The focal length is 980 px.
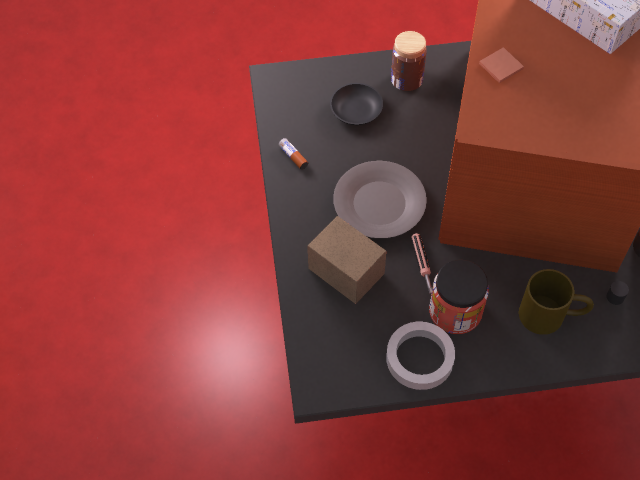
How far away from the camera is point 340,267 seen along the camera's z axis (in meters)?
1.541

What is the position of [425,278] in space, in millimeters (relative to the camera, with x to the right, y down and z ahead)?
(172, 63, 1603)

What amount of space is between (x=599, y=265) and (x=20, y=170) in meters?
1.519

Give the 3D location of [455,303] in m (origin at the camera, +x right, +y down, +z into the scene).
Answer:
(0.203, 0.095, 1.477)

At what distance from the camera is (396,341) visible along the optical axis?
1530 mm

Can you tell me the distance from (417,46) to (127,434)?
40.87 inches

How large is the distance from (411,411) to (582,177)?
0.880 meters

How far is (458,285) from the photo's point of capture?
1.490 metres

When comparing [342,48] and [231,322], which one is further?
[342,48]

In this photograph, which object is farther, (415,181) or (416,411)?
(416,411)

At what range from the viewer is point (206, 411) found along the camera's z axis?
215.2cm

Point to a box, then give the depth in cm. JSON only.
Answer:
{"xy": [346, 259], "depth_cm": 154.8}

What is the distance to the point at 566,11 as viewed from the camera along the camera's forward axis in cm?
150.4

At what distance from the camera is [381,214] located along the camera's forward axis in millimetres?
1675

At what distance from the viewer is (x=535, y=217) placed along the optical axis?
1.529 metres

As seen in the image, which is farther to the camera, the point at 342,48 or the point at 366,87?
the point at 342,48

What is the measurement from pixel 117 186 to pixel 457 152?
125.3 centimetres

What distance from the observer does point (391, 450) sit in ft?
6.892
